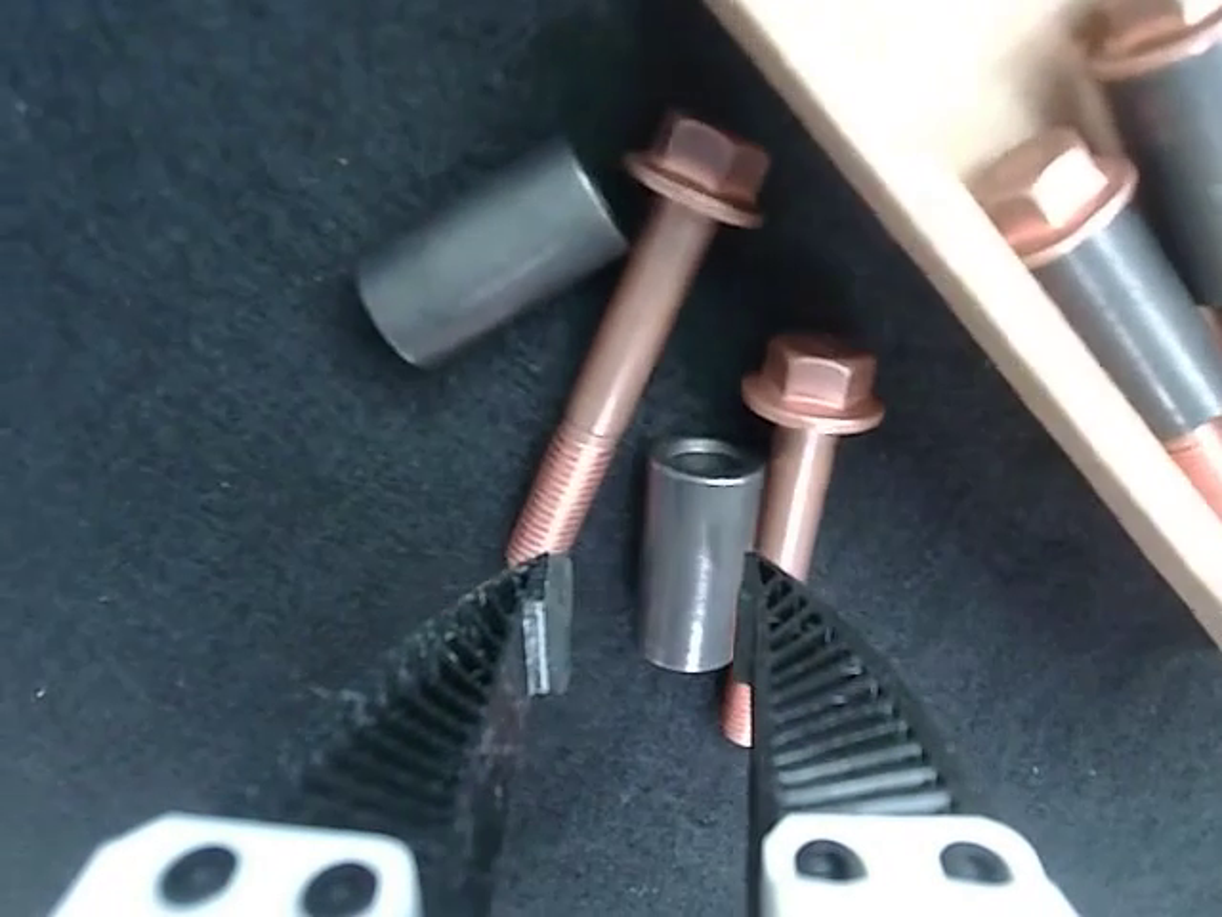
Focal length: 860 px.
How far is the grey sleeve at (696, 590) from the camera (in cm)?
15.6
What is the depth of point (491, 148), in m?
0.136
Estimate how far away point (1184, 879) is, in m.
0.179
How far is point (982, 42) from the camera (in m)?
0.130
